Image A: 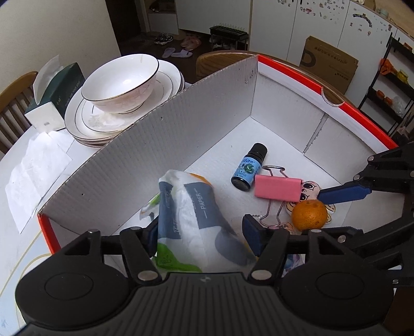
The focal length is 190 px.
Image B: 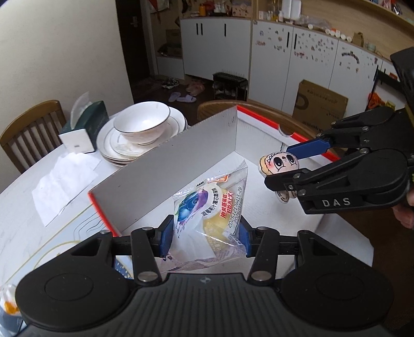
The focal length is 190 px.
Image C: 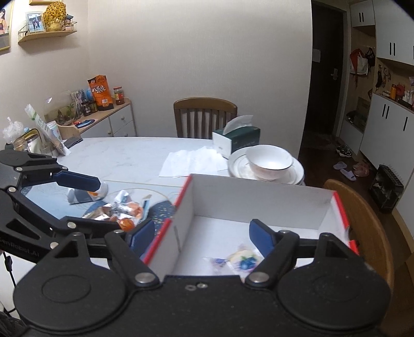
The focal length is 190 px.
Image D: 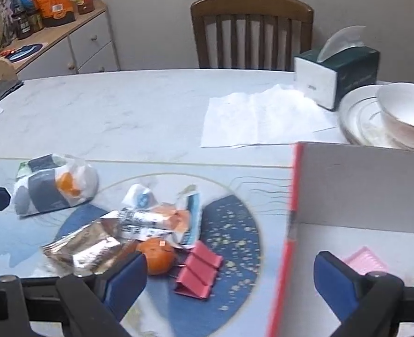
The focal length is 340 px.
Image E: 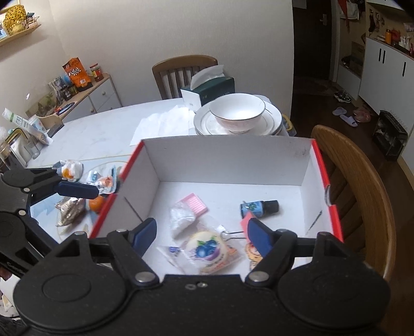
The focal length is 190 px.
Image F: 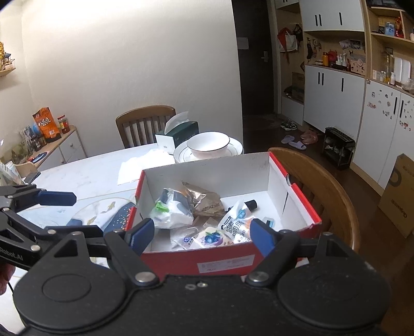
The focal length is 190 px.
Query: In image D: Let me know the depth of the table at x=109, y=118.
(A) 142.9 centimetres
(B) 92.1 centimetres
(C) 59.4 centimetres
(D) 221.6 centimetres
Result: (C)
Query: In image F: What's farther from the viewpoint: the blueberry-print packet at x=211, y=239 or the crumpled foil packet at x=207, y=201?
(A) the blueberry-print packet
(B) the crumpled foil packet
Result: (B)
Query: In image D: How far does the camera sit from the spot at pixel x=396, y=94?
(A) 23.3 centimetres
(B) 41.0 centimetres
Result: (B)
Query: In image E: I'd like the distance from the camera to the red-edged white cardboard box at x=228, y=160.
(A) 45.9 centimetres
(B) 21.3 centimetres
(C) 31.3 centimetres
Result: (C)
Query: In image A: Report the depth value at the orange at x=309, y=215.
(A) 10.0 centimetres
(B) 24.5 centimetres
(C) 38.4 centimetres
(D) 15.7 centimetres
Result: (D)
